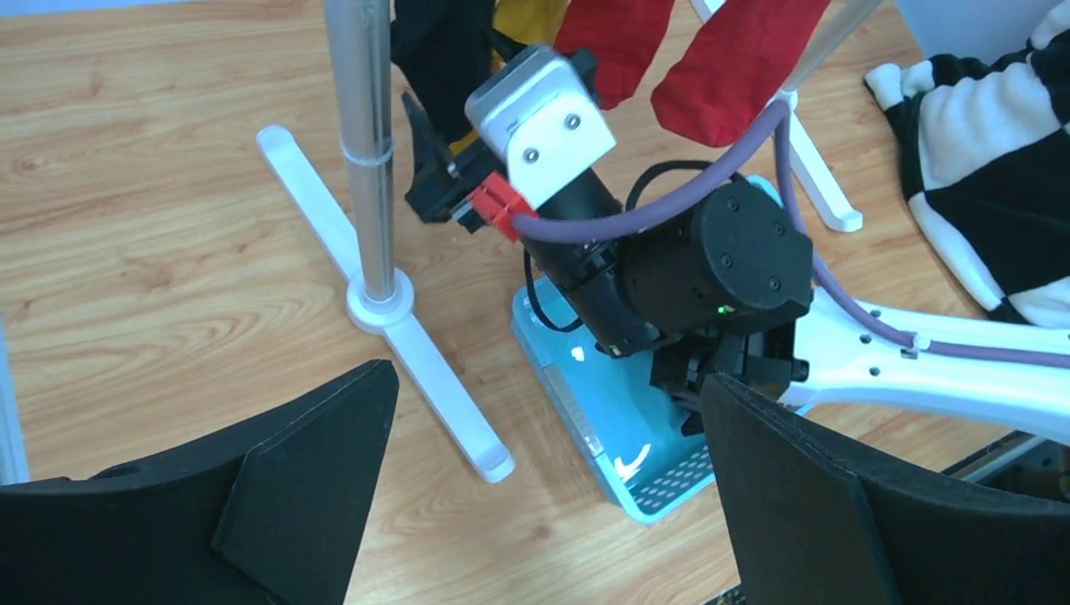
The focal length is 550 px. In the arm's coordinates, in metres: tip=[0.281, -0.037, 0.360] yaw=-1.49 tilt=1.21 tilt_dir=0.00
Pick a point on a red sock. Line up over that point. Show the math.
Red sock: at (714, 91)
Where the gripper would land: (456, 455)
Gap right in the picture ≈ 0.147 m
Gap up in the picture ≈ 0.239 m
Picture right, in the arm's axes = (cos(yaw), sin(yaw)) = (cos(-1.49), sin(-1.49)) = (0.081, -0.997)
Picture up, in the arm's axes = (-sin(yaw), cos(yaw)) = (0.997, 0.081)
Move = gap right · picture right + gap up · picture up = 0.147 · (0.081, -0.997) + 0.239 · (0.997, 0.081) = (0.250, -0.127) m
Target = tip + move = (0.281, -0.037) + (0.250, -0.127) = (0.531, -0.164) m
Length of the move = √(0.250² + (-0.127)²) = 0.280 m
Already lined up (within 0.02 m)? 0.280 ≥ 0.02, so no
